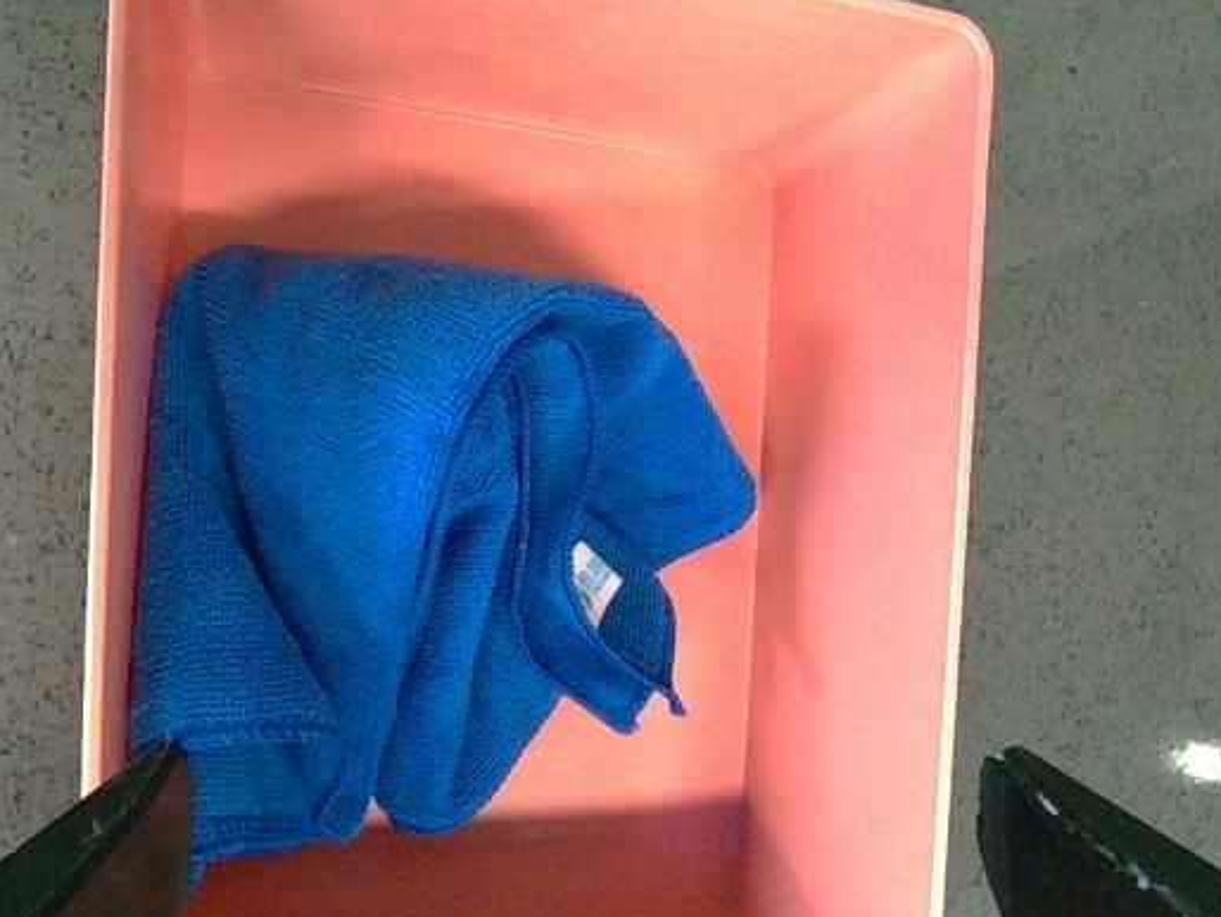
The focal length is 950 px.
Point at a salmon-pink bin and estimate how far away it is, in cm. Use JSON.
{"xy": [870, 454], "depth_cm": 29.9}
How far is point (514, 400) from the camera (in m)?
0.29
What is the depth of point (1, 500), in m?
0.29
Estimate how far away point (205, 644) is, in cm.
24.8
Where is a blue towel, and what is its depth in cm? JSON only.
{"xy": [409, 561], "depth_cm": 26.1}
